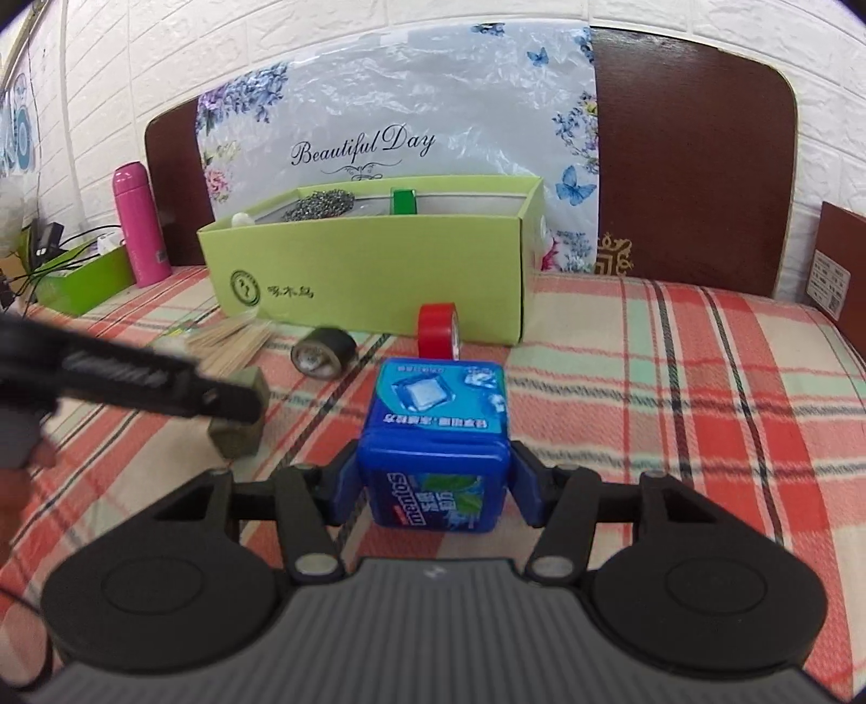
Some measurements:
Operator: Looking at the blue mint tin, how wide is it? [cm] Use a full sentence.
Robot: To fit around the blue mint tin, the fingers should spread 4.4 centimeters.
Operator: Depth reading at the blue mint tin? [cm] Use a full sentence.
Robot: The depth of the blue mint tin is 11.3 centimeters.
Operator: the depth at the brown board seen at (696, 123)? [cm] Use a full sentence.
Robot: The z-distance from the camera to the brown board seen at (696, 123) is 26.1 centimeters.
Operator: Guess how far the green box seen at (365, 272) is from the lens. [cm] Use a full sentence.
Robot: The camera's distance to the green box seen at (365, 272) comes out to 26.9 centimeters.
